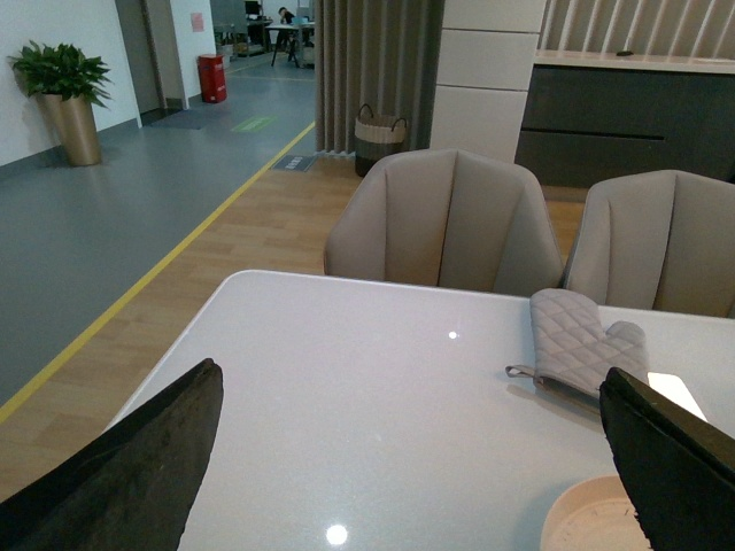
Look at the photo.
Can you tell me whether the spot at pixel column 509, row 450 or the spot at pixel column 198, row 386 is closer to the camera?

the spot at pixel column 198, row 386

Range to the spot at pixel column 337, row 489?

around 45.9 cm

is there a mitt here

yes

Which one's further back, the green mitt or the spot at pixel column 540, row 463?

I don't see any green mitt in this image.

